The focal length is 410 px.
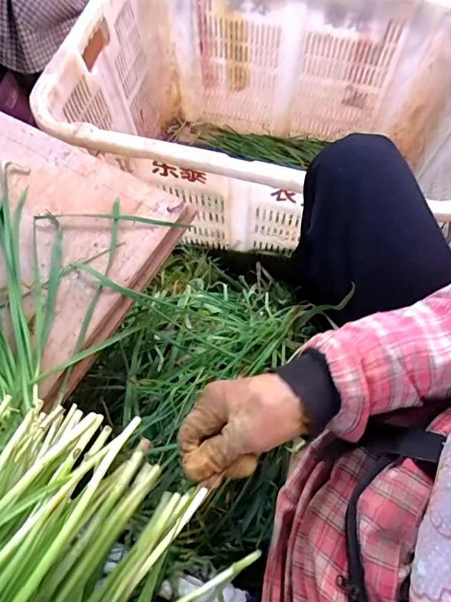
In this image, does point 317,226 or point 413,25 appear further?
point 413,25

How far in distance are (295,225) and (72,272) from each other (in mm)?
376

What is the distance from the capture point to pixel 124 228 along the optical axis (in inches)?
19.37

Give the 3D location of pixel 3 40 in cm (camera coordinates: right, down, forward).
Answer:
(-42.1, -49.4, 81.7)

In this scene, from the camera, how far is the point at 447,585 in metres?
0.210

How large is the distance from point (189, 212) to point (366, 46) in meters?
0.581

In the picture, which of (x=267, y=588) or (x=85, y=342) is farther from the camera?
(x=85, y=342)

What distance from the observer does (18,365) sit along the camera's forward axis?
41.9 centimetres

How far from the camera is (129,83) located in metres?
0.885

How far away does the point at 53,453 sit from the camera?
249 mm

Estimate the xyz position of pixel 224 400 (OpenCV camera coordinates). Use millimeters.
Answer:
(-1, 73, 300)

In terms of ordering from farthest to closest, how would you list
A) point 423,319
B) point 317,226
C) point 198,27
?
point 198,27 → point 317,226 → point 423,319

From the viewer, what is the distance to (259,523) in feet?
1.891

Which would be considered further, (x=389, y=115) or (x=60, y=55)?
(x=389, y=115)

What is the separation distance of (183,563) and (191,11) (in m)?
0.978

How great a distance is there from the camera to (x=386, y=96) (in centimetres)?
88.4

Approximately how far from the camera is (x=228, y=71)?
37.20 inches

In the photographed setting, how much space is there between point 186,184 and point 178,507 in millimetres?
506

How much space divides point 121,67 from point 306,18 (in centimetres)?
36.7

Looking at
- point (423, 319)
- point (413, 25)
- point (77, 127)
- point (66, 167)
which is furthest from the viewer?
point (413, 25)

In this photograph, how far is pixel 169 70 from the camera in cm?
95.9

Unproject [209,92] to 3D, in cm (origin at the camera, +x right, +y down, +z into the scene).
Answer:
(-3.6, -48.7, 99.6)

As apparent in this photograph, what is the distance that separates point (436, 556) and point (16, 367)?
389 millimetres
